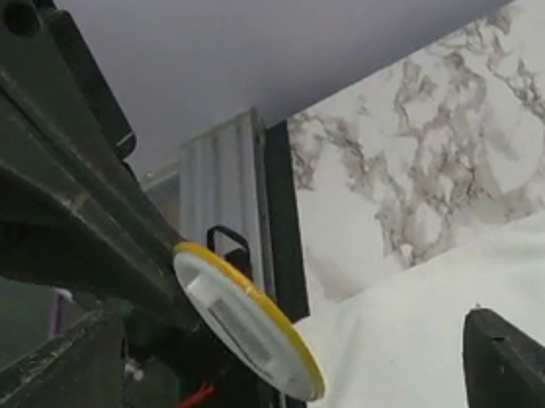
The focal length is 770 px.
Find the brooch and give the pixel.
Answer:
[292, 328]

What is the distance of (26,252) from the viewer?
0.214 metres

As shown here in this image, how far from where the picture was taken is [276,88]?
0.803m

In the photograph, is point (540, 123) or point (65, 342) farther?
point (540, 123)

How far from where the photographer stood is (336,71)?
31.07 inches

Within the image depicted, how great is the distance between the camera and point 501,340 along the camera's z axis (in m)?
0.117

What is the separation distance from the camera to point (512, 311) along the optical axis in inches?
19.89

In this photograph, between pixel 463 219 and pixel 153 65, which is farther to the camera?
pixel 153 65

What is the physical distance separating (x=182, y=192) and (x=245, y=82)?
130 mm

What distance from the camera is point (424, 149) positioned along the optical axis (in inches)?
25.53

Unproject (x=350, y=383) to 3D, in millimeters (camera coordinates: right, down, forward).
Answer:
(56, 128, 539)

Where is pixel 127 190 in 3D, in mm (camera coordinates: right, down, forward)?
(-33, -3, 182)

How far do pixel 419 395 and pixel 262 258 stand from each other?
8.64 inches

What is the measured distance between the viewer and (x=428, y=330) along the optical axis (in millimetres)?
533

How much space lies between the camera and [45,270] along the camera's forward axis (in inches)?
8.23

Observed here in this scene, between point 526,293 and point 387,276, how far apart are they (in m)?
0.116

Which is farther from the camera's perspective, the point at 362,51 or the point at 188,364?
the point at 362,51

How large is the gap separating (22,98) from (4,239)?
0.050 m
